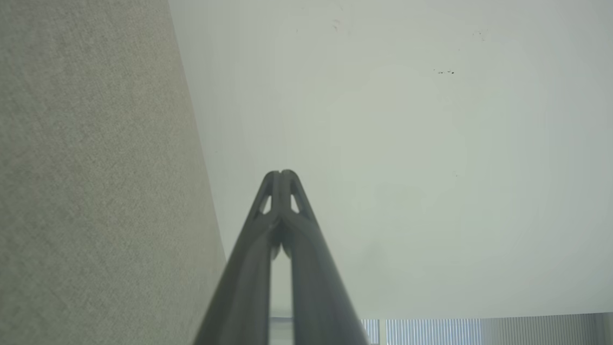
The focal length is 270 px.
more remote of the spot at (53, 267) and the spot at (319, 158): spot at (319, 158)
the spot at (246, 191) depth estimate (metres): 0.757
measured depth of the spot at (230, 199) (metres): 0.772
sensor-to-spot at (20, 129) distance (metres): 0.118
the spot at (421, 168) camera depth (metres): 0.723
Distance (the spot at (246, 191), the spot at (20, 129)) (metres): 0.643
estimated depth of the spot at (93, 130) (metres): 0.166
